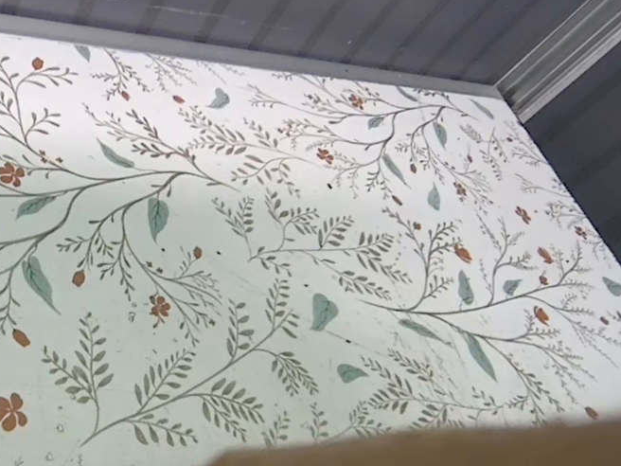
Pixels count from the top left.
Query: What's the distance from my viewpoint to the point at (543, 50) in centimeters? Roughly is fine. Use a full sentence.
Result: From where the picture was taken, the point at (543, 50) is about 83 centimetres away.
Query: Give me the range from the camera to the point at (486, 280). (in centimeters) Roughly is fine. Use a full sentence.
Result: The point at (486, 280) has a depth from the camera of 56 centimetres.
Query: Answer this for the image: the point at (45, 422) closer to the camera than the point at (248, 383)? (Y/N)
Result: Y
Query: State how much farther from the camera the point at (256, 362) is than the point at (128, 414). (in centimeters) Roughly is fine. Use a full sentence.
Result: Seen from the camera, the point at (256, 362) lies further off than the point at (128, 414) by about 7 centimetres.
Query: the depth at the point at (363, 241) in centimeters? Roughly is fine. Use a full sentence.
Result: Measured from the camera, the point at (363, 241) is 49 centimetres away.
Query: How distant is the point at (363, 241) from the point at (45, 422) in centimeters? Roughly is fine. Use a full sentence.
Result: The straight-line distance between the point at (45, 422) and the point at (363, 241) is 28 centimetres.
